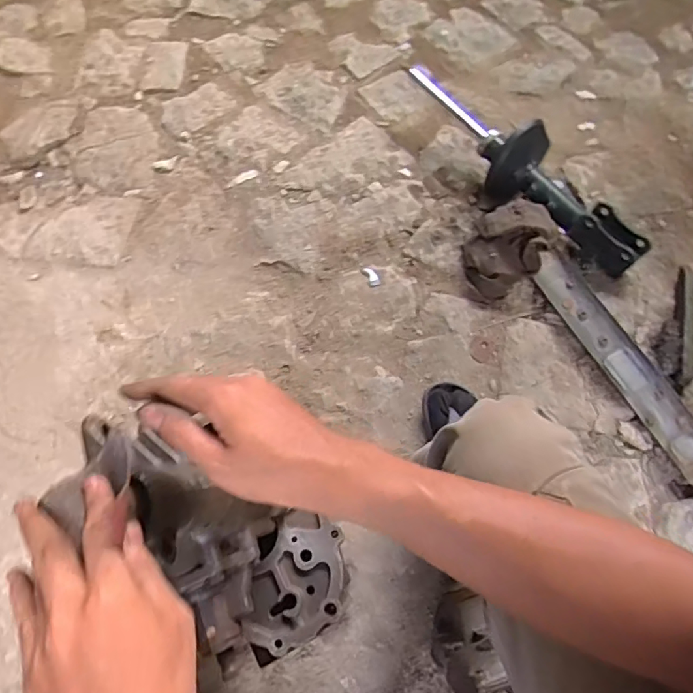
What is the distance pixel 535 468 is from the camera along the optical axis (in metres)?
0.359

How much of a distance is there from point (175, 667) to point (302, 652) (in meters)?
0.592

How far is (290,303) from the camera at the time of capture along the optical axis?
99.4cm

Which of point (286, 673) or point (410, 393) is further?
point (410, 393)

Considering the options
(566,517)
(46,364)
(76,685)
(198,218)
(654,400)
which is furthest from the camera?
(198,218)

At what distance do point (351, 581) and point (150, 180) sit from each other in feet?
2.940

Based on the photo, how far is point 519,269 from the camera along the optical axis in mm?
948

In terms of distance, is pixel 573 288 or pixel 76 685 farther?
pixel 573 288

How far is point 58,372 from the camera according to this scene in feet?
3.133

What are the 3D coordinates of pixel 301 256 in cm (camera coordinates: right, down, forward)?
(-9.0, -17.8, 103.2)

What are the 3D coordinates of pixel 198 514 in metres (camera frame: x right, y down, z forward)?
(-0.121, 0.136, 0.423)

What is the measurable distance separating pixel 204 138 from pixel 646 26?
104.7 cm

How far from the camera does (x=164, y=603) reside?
27.0 centimetres

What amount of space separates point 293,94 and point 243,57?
182 mm

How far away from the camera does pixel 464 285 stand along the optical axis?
0.981 meters

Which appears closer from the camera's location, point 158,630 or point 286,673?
point 158,630

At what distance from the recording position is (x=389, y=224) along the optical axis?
1.049m

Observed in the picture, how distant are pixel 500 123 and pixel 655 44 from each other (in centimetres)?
40.2

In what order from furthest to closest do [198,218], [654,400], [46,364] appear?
[198,218]
[46,364]
[654,400]

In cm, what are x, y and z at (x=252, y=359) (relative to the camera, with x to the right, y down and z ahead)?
(-17.0, 2.3, 94.7)

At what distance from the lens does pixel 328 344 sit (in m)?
0.956

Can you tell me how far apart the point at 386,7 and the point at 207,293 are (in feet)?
2.864

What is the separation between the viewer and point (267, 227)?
3.477 feet
